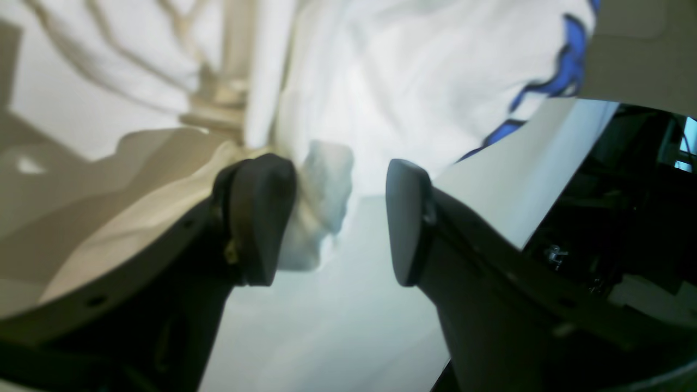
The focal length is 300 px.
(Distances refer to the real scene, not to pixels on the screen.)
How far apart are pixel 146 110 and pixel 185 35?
1.57 inches

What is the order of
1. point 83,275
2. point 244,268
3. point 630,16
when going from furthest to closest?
point 630,16 > point 83,275 > point 244,268

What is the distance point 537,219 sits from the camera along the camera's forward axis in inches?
20.81

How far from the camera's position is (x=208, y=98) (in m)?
0.120

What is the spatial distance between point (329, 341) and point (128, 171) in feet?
0.653

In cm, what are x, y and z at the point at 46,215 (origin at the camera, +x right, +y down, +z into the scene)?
(-11.6, 0.7, 11.3)

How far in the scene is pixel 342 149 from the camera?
0.129 meters

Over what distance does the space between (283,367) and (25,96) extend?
0.218 m

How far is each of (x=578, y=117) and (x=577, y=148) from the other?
0.089m

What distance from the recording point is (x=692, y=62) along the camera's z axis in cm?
31.5

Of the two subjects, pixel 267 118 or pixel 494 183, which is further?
pixel 494 183

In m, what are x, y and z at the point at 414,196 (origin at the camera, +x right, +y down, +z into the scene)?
(0.020, 0.000, 0.090)

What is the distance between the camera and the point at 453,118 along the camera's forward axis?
0.147 metres

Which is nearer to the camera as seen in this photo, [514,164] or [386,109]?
[386,109]

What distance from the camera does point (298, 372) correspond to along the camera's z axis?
242 mm

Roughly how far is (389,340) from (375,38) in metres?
0.294

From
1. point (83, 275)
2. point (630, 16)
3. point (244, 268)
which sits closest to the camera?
point (244, 268)

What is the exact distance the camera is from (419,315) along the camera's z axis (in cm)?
34.4

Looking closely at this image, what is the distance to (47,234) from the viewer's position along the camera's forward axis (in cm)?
11.5

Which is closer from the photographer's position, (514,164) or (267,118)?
(267,118)

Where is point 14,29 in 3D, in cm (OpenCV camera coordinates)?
(-10.5, -5.2, 9.1)

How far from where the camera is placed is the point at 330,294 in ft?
0.759

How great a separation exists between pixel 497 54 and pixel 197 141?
0.140 m
